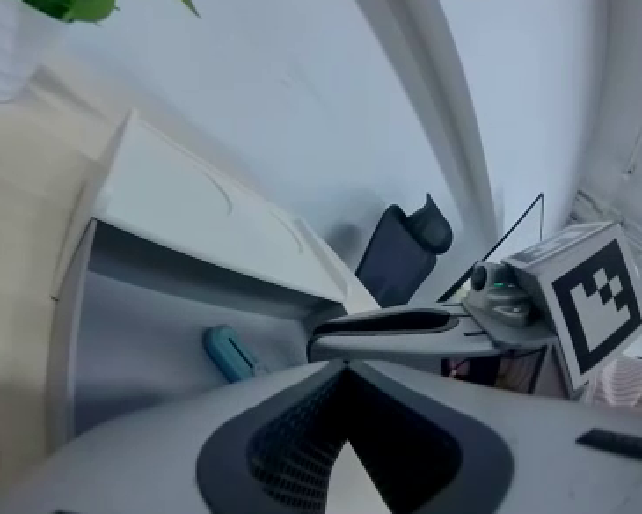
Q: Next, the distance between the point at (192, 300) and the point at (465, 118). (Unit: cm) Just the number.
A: 117.2
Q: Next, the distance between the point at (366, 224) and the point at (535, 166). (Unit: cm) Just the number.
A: 131.9
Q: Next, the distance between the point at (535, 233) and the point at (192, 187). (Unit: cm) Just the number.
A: 208.2
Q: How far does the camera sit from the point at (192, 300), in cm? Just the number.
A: 21.0
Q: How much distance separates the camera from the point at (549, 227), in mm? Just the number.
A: 2606
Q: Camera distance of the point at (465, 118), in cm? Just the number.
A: 92.2
